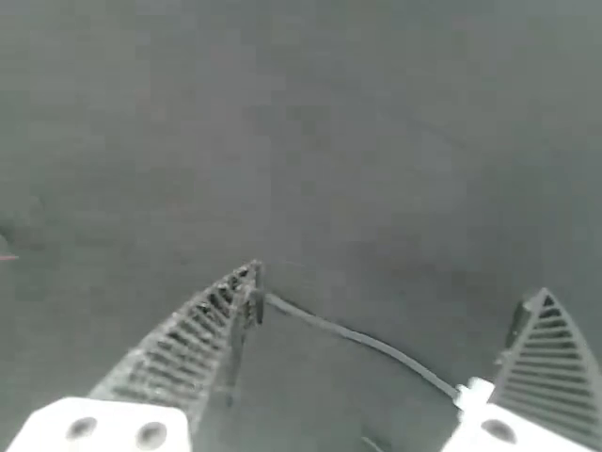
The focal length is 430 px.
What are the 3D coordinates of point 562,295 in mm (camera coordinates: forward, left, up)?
(258, -160, -45)

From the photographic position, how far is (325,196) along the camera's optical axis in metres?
0.25

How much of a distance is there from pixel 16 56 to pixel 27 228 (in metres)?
0.10

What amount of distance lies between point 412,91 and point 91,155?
0.19m

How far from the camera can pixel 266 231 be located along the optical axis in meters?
0.24

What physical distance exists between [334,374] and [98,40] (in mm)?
228

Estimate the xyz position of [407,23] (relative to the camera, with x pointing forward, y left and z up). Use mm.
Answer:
(272, -71, 125)

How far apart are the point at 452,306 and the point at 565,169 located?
0.383ft

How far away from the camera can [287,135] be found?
9.82 inches

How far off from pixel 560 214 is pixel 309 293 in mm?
165

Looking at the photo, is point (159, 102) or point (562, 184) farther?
point (562, 184)

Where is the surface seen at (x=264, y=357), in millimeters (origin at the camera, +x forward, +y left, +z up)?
(228, 16, -73)

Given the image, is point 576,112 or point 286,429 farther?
point 576,112

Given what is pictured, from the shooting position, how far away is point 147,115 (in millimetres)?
240

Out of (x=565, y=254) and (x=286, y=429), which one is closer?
(x=286, y=429)

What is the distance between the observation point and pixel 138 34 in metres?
0.25

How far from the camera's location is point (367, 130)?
0.26 meters

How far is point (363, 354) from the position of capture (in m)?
0.23

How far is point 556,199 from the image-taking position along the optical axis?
0.27 m

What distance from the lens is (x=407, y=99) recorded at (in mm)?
264

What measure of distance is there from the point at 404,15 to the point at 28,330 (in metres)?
0.28
